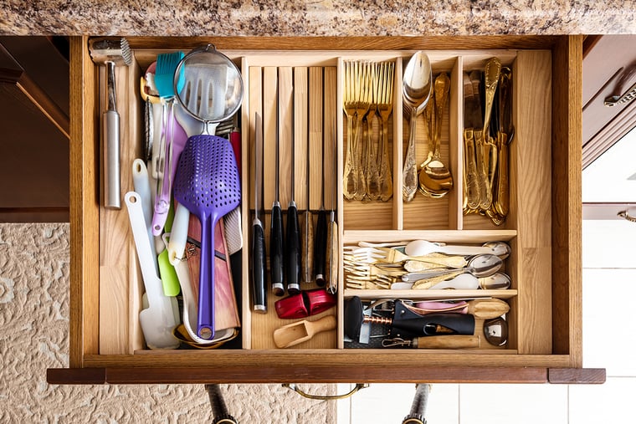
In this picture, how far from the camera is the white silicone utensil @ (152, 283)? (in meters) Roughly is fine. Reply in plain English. It's about 1.2 metres away.
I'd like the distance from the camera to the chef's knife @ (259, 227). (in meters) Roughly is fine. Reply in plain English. 1.2 metres, roughly.
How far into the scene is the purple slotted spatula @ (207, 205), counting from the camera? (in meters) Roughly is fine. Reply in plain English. 1.2 metres, roughly.
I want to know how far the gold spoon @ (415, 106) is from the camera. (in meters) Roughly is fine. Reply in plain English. Roughly 1.3 metres from the viewpoint.
